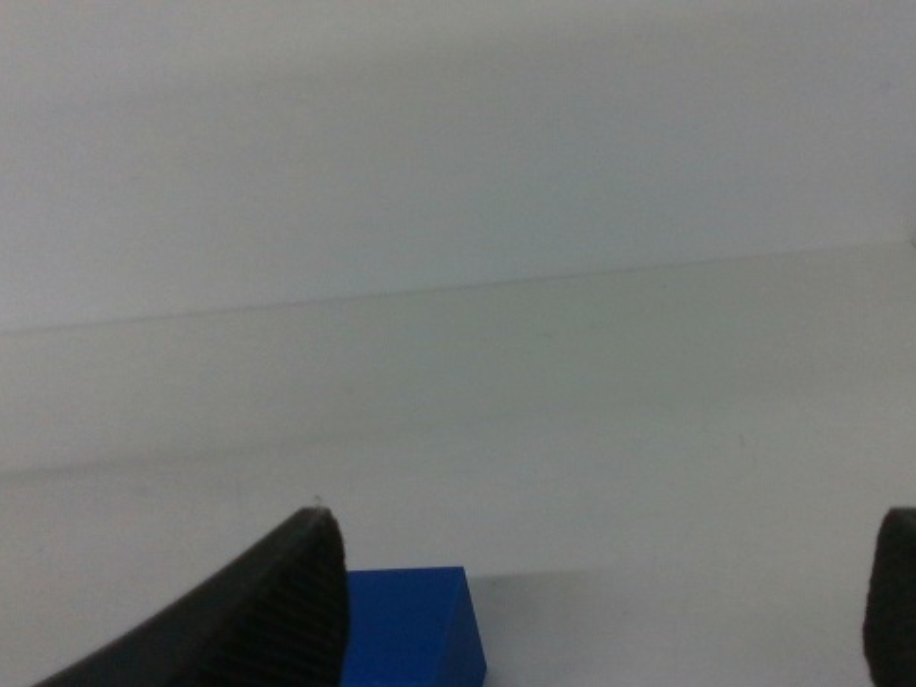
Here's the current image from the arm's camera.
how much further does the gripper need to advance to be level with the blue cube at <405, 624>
13.3 centimetres
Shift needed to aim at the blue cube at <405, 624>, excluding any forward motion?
5.6 centimetres to the left, 11.1 centimetres down
